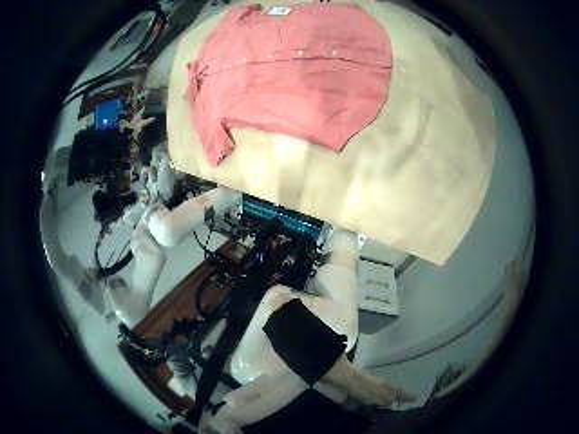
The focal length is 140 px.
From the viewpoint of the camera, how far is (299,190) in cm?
35.3

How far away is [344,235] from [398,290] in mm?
1226

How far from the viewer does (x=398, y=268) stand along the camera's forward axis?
1.07 metres

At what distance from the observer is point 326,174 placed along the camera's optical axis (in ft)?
1.00

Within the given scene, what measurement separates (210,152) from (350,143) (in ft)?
1.40

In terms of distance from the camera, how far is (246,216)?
55.9cm

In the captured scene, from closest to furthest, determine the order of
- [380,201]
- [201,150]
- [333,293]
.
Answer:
[333,293]
[380,201]
[201,150]

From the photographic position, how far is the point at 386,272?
102.1 centimetres

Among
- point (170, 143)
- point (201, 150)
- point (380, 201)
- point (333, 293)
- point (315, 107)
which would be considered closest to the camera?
point (333, 293)

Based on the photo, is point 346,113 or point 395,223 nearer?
point 346,113

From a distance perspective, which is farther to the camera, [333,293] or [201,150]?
[201,150]

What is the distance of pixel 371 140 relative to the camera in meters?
0.23

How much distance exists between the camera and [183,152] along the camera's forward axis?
0.49m

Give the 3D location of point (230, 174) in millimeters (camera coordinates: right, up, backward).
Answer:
(-182, 131, -428)

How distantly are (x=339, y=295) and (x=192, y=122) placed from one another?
0.68 meters

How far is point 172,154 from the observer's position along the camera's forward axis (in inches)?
21.01

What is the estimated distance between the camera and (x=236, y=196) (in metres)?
0.50

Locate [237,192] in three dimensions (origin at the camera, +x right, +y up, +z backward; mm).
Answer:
(-182, 81, -508)

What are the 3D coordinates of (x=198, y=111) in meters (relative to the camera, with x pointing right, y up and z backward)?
(-0.308, 0.362, -0.354)

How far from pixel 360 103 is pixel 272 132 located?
21.2 centimetres

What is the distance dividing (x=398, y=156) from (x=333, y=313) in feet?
1.03

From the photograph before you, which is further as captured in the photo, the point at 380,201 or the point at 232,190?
the point at 232,190

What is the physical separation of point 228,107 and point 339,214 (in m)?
0.43
